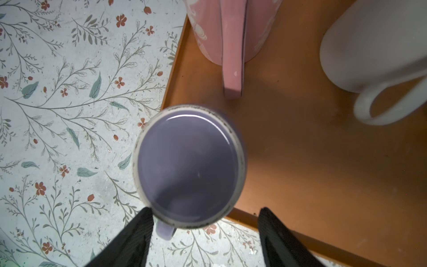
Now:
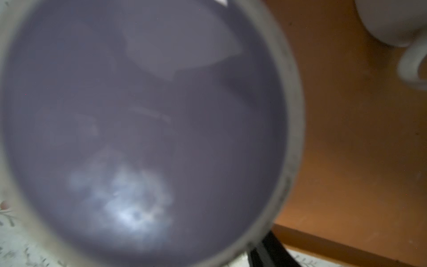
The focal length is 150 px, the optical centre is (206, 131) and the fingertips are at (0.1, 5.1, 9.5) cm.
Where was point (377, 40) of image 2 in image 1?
[341, 88]
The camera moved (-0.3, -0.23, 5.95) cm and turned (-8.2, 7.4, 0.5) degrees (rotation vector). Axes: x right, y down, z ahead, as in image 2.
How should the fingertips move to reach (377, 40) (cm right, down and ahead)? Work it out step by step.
Match in image 1: (341, 88)
Lens distortion: small
Without the rotation = (341, 88) rotated by (8.2, -7.4, -0.5) degrees = (315, 68)
Disparity in x = 315 − 377 = -62 px
Pixels from centre = 315 − 206 = 109 px
Depth = (focal length × move right − pixels from centre × move ahead) ÷ disparity = (150 × (-0.3) − 109 × 5.95) ÷ (-62) = (-45 − 648.55) ÷ (-62) = -693.55 ÷ (-62) = 11.2 cm
Right of the camera ≈ 12.8 cm
Down from the camera ≈ -6.4 cm
From the fingertips = (right, down, depth) − fingertips = (12.8, -6.4, 11.2) − (0.1, 5.1, 9.5) = (12.7, -11.5, 1.7) cm
Between the fingers? no
